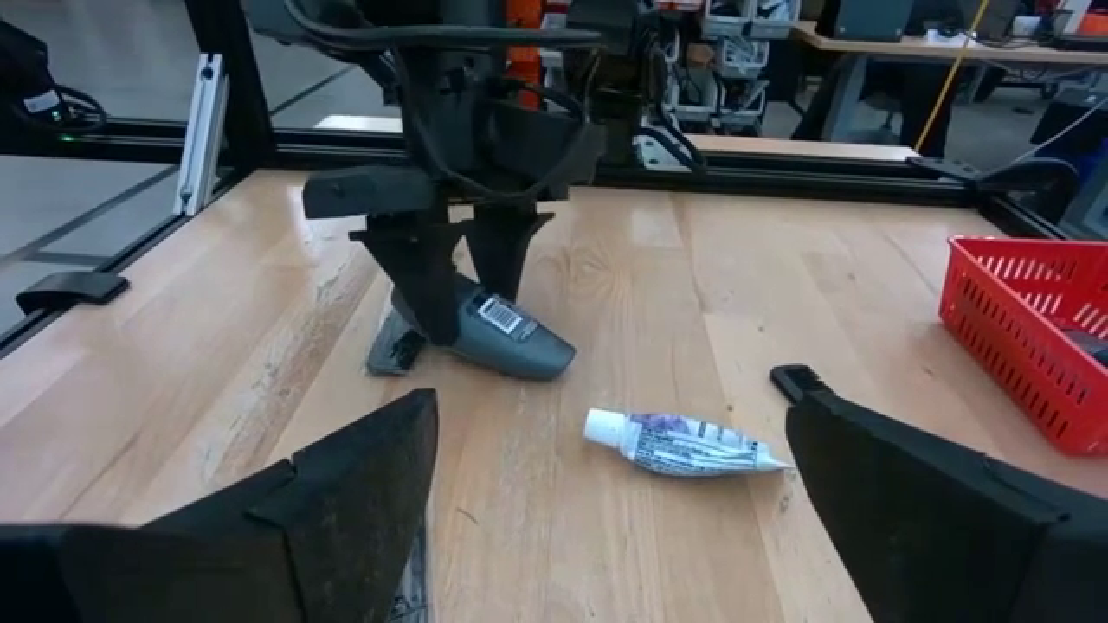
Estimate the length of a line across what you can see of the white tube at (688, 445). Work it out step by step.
Real span ≈ 2.6 cm
Edge pixels: (683, 474), (693, 419)
Apparent span = √((693 − 683)² + (474 − 419)²) = 56 px
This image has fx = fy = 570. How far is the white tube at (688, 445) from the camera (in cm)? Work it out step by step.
Depth = focal length × real span ÷ apparent span = 570 × 2.6 ÷ 56 = 26.5 cm
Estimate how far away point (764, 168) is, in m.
0.58
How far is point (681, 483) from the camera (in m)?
0.27
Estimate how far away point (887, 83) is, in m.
2.00
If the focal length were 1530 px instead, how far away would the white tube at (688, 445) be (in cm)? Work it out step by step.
Depth = focal length × real span ÷ apparent span = 1530 × 2.6 ÷ 56 = 71.0 cm
